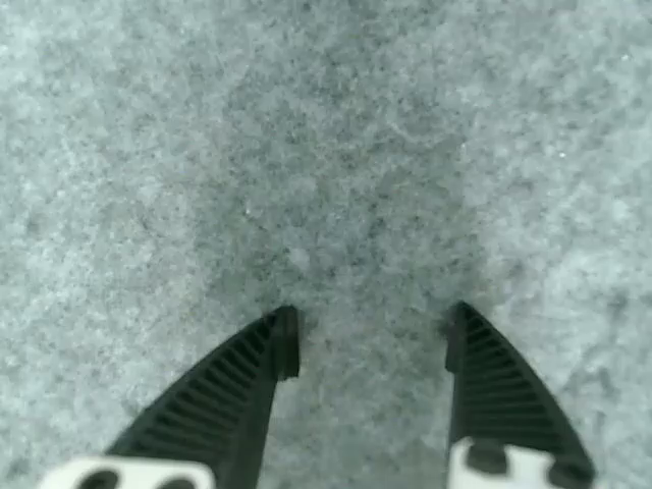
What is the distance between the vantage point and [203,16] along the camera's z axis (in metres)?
0.109

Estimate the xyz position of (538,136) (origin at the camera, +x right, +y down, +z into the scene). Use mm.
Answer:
(52, -27, 113)

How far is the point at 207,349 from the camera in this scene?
12.4 centimetres

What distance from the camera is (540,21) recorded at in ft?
0.354

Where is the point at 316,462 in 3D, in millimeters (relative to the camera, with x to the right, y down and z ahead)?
(-2, 60, 129)

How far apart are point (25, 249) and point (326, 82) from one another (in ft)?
0.289

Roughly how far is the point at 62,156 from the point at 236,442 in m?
0.082

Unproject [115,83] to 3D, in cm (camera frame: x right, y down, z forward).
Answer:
(-5.1, -3.9, 11.2)

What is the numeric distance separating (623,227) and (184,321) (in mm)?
115

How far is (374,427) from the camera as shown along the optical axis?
0.127 metres

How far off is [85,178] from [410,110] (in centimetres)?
8.3

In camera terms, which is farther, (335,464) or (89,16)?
(335,464)

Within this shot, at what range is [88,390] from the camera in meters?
0.127

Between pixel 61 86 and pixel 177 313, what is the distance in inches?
2.47

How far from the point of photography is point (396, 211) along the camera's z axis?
11.6 cm

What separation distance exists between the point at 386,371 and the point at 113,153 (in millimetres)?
90

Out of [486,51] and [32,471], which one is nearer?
[486,51]

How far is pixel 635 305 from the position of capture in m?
0.120

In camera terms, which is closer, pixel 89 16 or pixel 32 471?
pixel 89 16

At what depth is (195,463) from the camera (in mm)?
78

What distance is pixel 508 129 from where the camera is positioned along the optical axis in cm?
11.2
